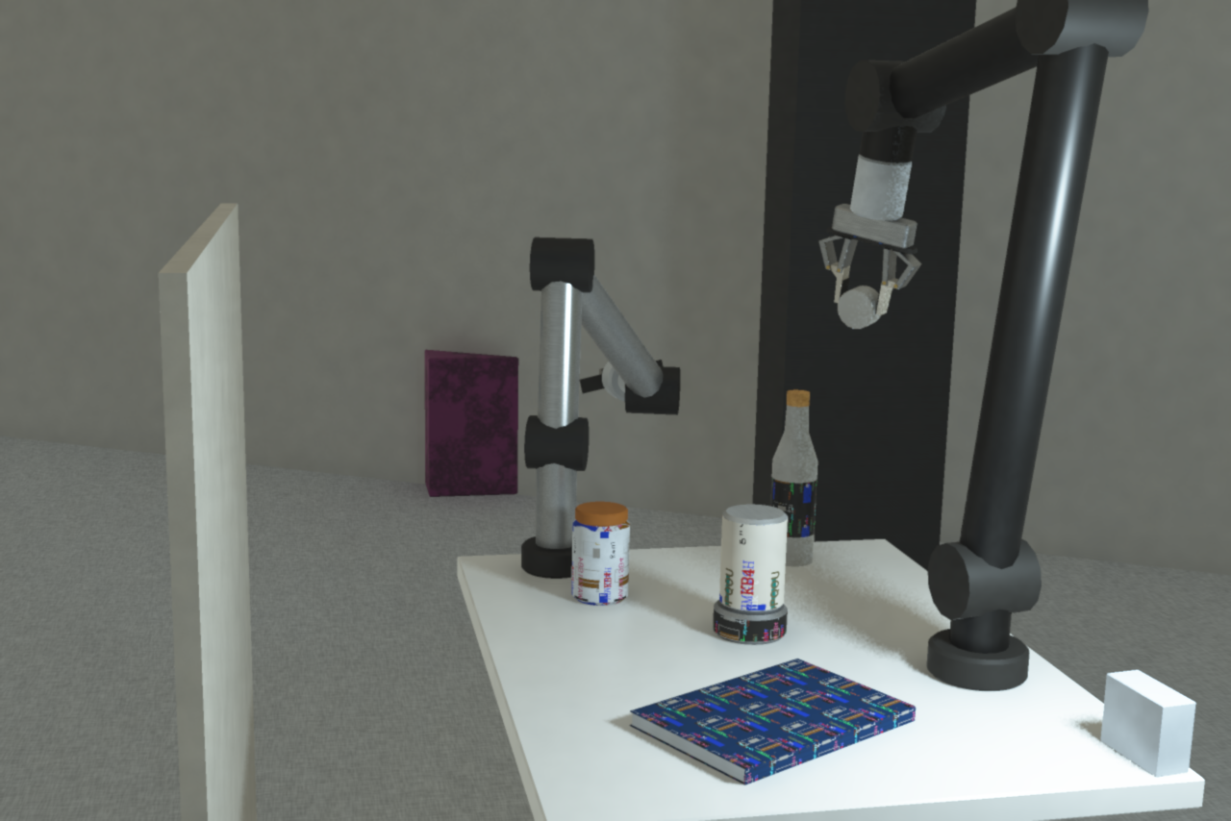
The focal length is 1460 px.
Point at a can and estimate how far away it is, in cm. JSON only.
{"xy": [749, 625], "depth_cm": 164.5}
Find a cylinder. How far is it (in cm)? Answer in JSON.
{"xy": [858, 307], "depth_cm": 176.8}
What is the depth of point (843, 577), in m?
1.904
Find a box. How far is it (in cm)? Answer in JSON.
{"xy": [1147, 723], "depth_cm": 134.7}
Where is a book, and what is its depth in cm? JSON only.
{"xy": [771, 719], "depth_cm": 141.2}
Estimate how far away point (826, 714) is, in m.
1.426
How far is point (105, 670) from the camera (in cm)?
314.1
